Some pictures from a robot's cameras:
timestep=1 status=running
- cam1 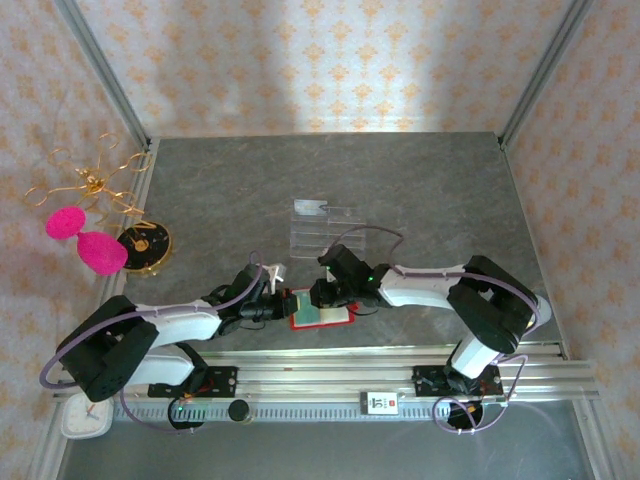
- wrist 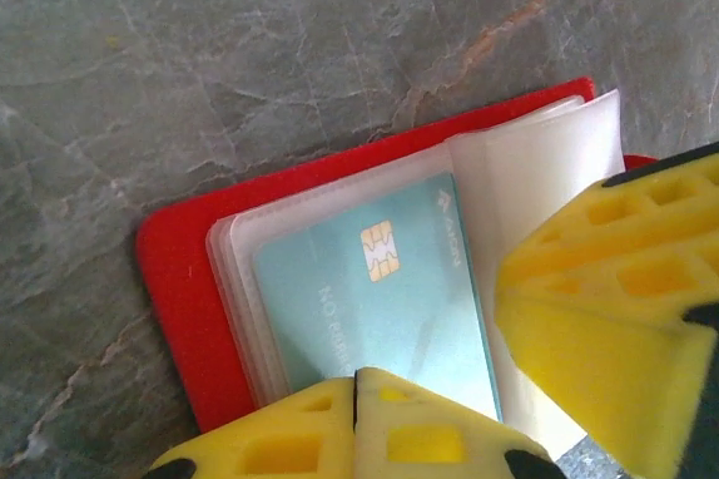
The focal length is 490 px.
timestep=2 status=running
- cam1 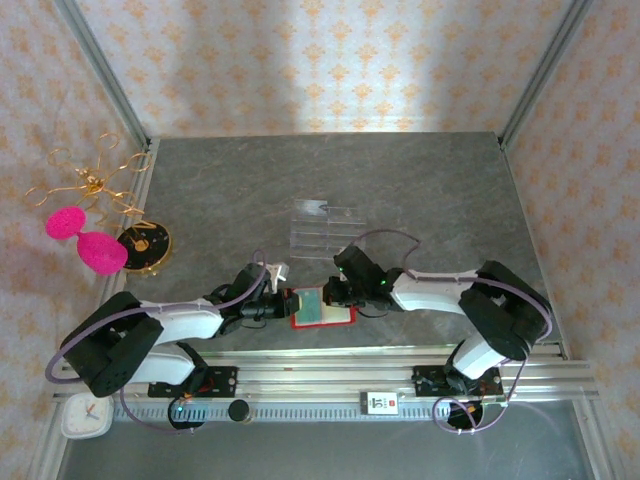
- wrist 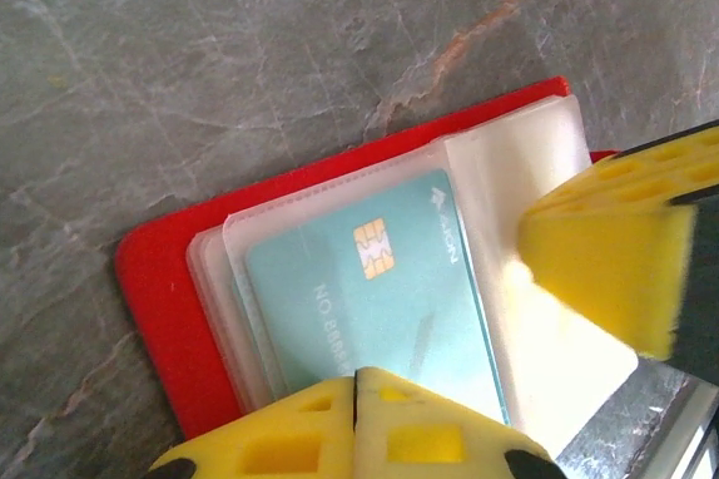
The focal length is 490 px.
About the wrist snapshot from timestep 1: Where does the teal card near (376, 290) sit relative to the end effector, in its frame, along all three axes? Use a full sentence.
For the jaws to reach the teal card near (376, 290), they need to travel 0.2 cm right, 1.5 cm up and 1.4 cm forward.
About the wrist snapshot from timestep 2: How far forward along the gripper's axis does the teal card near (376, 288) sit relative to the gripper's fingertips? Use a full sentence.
The approach-axis offset between the TCP and the teal card near (376, 288) is 1.4 cm.
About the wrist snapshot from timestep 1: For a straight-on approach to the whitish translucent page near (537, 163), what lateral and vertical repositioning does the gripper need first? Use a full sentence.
For the TCP to aim directly at the whitish translucent page near (537, 163), the required in-plane correction is 4.6 cm right and 2.7 cm up.
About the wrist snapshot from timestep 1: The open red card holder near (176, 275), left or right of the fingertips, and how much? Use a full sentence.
Relative to the jaws, the side-to-side position of the open red card holder near (176, 275) is 3.0 cm left.
